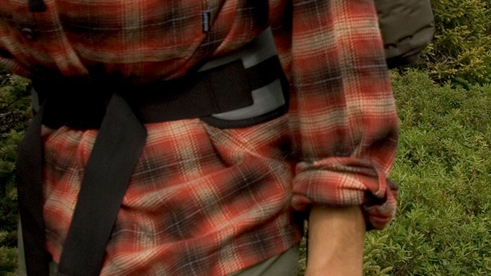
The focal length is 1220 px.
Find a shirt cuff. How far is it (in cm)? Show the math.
Position in the image: (346, 188)
Edges: (294, 178), (395, 199)
Apparent size = √((395 − 294)² + (199 − 178)²) = 103 px
True size ≈ 11.3 cm
Depth = focal length × true size / apparent size = 1220 × 11.3 / 103 = 133.8 cm
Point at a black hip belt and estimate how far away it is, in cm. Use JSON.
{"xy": [117, 160], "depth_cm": 140.4}
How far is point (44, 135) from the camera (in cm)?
151.2
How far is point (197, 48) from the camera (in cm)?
141.0
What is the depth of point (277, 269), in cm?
143.4
